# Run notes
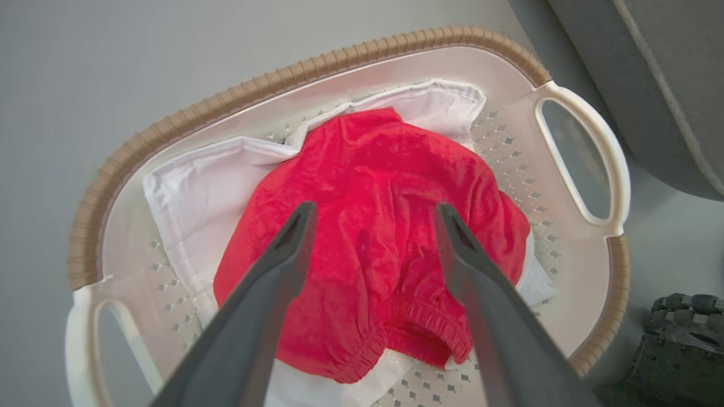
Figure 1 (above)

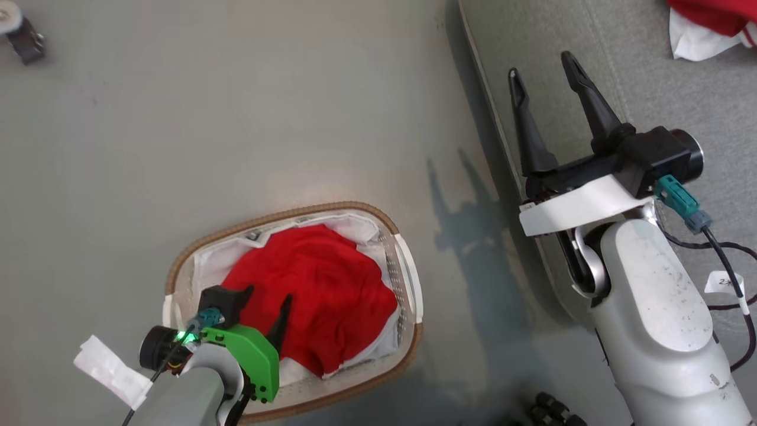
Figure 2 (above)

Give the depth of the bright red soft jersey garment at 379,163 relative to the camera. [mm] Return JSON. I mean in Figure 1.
{"result_mm": 218}

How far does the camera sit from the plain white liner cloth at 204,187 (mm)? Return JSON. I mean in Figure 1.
{"result_mm": 188}

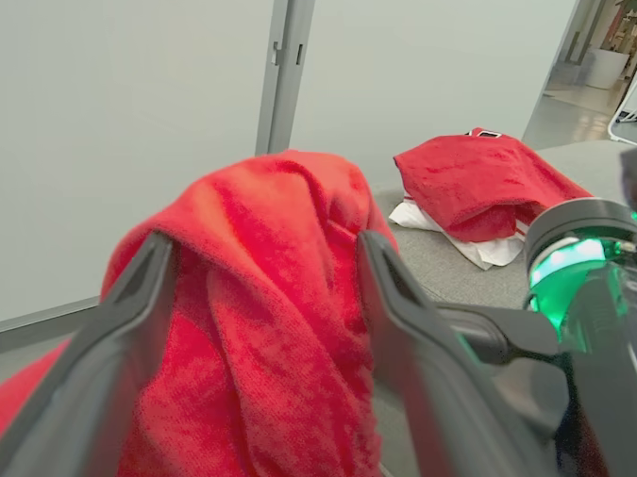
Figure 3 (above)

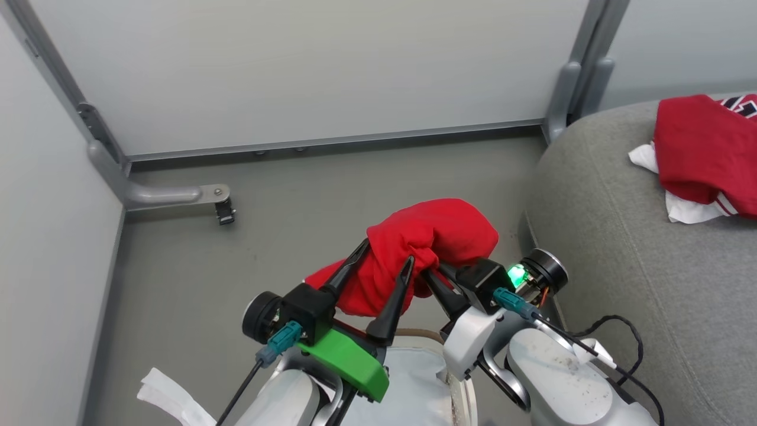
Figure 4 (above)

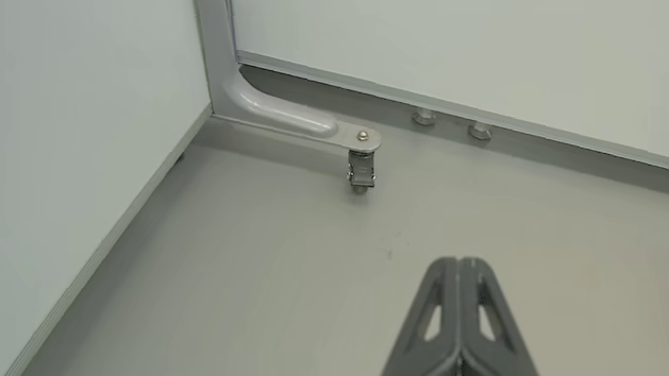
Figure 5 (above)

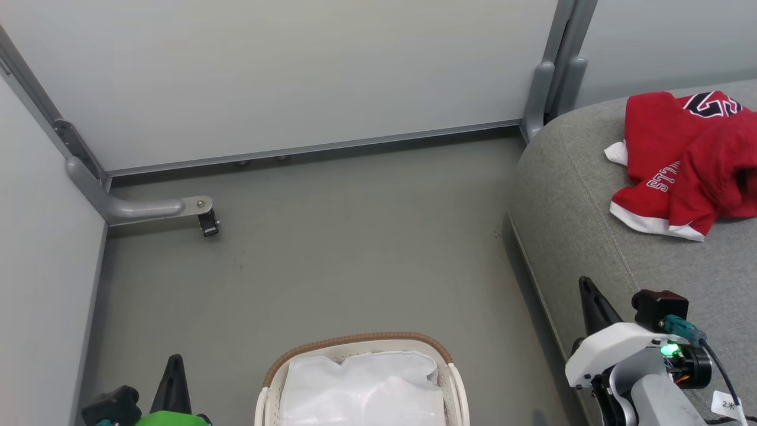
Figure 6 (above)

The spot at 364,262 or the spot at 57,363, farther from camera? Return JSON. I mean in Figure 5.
{"result": "spot at 364,262"}

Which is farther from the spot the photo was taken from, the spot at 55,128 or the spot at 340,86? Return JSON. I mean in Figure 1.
{"result": "spot at 55,128"}

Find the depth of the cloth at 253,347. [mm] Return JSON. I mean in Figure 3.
{"result_mm": 102}

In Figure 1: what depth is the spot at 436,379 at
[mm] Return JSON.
{"result_mm": 201}

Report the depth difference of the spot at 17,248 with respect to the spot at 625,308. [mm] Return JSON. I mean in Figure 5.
{"result_mm": -183}

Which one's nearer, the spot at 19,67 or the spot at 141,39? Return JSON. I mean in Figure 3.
{"result": "spot at 19,67"}

